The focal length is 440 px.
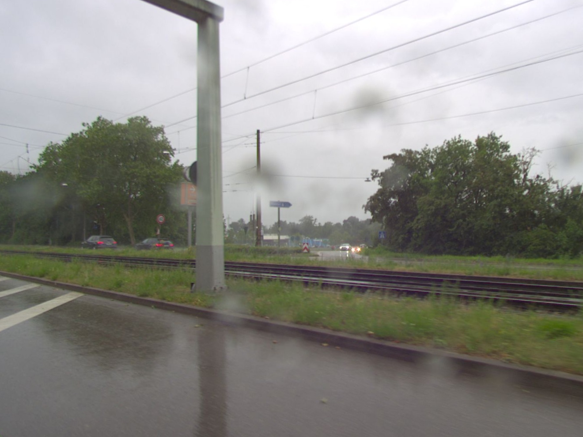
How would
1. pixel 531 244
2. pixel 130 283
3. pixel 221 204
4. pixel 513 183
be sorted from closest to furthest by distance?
pixel 221 204 → pixel 130 283 → pixel 531 244 → pixel 513 183

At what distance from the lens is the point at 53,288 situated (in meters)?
13.3

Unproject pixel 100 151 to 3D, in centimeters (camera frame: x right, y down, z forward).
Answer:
(-2522, -871, 6228)

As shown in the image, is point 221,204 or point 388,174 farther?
point 388,174

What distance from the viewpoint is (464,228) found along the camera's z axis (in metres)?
37.1

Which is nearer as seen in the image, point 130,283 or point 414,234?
point 130,283

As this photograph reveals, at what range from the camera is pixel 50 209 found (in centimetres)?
7275

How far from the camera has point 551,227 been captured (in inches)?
1353

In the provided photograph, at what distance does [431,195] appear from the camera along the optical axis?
134ft

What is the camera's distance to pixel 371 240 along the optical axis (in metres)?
60.3

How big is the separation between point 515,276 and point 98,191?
6037 cm

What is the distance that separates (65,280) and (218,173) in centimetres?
728

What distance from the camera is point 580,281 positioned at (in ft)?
36.7

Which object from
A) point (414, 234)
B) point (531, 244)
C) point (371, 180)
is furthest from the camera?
point (371, 180)

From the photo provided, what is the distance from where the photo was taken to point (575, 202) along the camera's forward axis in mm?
32930

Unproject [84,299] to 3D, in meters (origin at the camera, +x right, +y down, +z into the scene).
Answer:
(-4.96, 1.91, 11.20)

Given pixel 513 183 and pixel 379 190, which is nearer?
pixel 513 183

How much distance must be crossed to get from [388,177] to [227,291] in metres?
41.4

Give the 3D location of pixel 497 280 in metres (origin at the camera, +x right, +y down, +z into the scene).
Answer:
(5.96, 1.76, 12.19)

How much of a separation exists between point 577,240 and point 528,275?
2377 cm

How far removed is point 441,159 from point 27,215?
73.8m

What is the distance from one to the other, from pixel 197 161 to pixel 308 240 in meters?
27.8

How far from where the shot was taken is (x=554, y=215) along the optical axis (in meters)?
33.8
